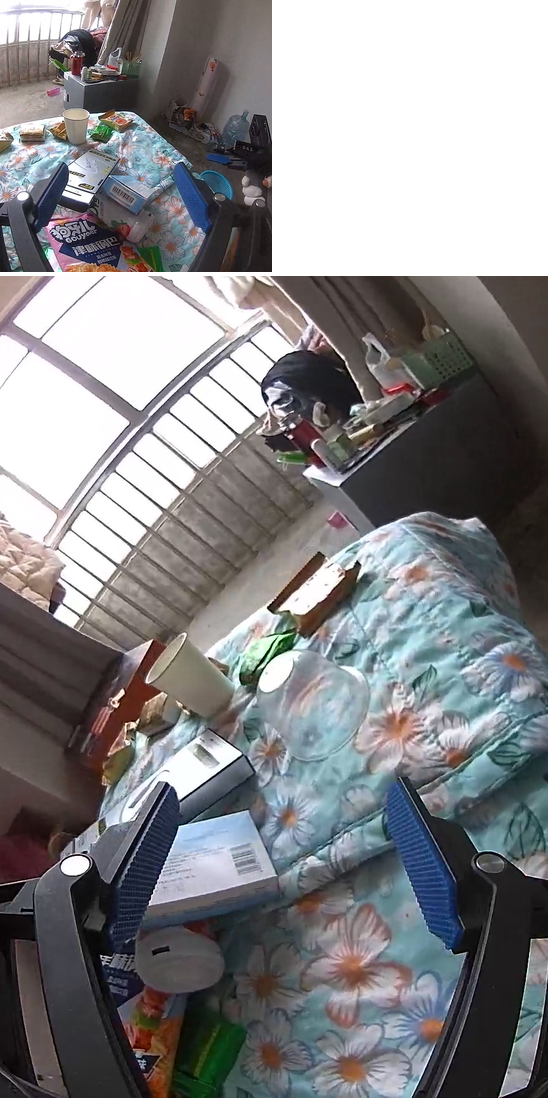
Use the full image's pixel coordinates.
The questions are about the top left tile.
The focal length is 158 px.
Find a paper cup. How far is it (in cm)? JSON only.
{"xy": [75, 129], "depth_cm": 40.0}
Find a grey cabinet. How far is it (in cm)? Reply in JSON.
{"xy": [98, 90], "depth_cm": 112.9}
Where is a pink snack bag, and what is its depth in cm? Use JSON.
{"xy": [93, 247], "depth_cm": 19.2}
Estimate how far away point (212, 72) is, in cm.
126.6
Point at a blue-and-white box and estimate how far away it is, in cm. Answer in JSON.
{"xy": [129, 190], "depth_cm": 22.4}
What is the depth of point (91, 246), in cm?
19.3
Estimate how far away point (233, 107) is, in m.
1.36
